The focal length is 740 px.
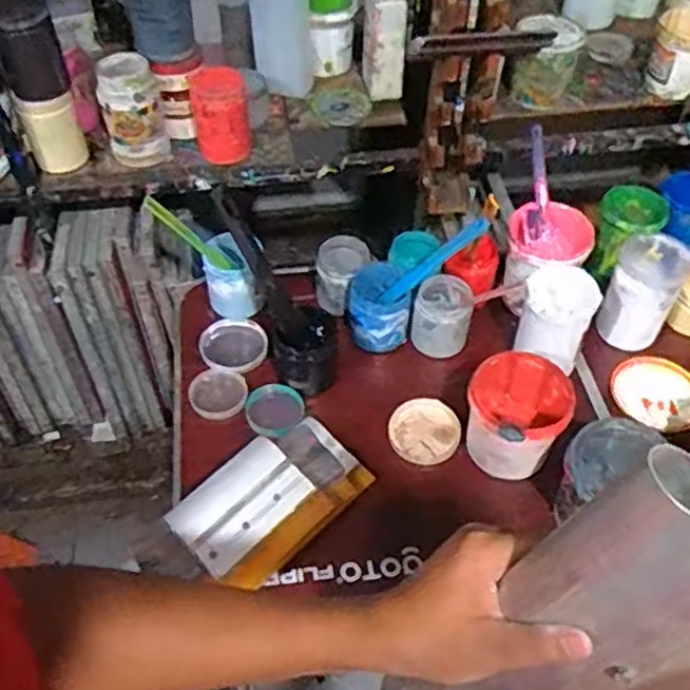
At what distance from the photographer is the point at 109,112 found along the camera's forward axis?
1.169 metres

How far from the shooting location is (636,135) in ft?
4.422

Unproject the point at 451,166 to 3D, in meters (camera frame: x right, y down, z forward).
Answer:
(0.186, -0.314, 1.297)

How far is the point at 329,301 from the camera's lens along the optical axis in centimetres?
112.4

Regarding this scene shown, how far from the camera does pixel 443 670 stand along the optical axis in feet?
1.306

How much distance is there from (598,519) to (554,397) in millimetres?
662

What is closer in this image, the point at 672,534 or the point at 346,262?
the point at 672,534

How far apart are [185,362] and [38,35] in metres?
0.519

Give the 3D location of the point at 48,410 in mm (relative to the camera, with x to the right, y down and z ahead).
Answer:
(-633, 141, 1572)

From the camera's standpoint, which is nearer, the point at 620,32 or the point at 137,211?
the point at 137,211

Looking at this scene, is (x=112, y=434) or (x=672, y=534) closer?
(x=672, y=534)

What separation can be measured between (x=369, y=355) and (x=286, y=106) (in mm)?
555

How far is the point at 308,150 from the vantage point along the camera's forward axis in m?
1.354

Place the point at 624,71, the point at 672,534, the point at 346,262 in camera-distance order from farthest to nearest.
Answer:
the point at 624,71, the point at 346,262, the point at 672,534

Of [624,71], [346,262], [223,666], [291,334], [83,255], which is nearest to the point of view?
[223,666]

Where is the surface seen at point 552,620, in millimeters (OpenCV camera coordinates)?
(106, 141, 376)

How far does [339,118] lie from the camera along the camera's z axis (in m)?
1.366

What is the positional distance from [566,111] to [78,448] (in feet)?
4.035

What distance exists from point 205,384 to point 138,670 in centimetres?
65.1

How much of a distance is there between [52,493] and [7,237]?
0.548 m

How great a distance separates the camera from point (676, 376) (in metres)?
1.051

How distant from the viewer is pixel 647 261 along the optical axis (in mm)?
1046

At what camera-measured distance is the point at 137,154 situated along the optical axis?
4.051ft
